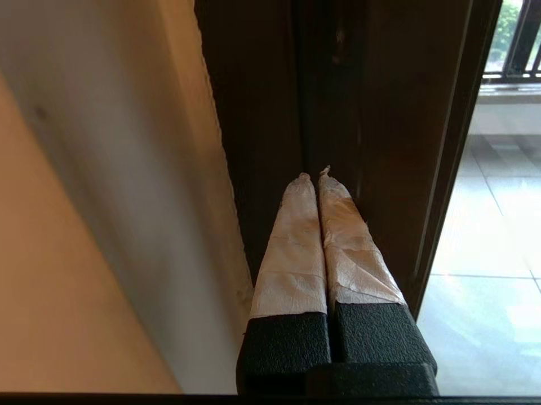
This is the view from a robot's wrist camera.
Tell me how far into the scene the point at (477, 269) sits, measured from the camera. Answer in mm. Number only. 1286
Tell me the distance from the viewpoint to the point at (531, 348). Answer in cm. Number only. 104.0
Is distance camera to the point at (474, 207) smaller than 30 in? Nope.
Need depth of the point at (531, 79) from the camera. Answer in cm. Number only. 170.4
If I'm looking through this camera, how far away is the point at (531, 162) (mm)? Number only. 1683
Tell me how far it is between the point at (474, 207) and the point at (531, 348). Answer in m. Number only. 0.639
